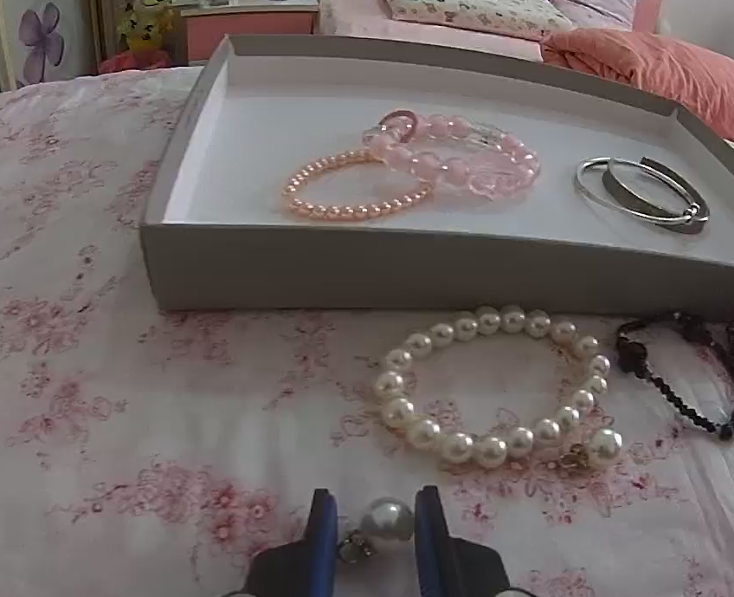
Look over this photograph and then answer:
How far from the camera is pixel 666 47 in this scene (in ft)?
3.56

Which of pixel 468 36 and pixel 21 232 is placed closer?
pixel 21 232

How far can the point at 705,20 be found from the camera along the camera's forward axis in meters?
2.00

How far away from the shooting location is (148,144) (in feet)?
0.81

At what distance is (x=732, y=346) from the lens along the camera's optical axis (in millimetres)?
182

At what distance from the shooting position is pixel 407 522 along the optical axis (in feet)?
0.38

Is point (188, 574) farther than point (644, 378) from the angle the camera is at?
No

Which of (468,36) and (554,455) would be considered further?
(468,36)

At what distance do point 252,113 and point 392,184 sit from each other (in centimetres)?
9.9

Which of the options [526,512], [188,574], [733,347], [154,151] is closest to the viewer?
[188,574]

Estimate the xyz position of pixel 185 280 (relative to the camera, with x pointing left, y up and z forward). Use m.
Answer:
(0.055, 0.007, 0.156)

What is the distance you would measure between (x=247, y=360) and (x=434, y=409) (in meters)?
0.06

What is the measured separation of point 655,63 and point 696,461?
118.3 cm

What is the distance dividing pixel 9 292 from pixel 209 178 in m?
0.10

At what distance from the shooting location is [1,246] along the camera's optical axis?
0.604 ft

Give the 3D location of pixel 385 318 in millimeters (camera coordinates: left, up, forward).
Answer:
(-6, -6, 173)

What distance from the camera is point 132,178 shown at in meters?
0.22

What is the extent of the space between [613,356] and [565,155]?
151 millimetres

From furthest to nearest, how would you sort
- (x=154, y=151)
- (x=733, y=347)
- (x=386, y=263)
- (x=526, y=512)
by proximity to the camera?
(x=154, y=151) > (x=733, y=347) > (x=386, y=263) > (x=526, y=512)

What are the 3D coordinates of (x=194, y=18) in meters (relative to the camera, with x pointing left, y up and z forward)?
(0.576, 0.966, 1.562)

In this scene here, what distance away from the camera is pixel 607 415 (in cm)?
15.4

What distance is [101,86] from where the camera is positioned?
1.013 ft

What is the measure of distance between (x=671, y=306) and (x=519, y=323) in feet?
0.22
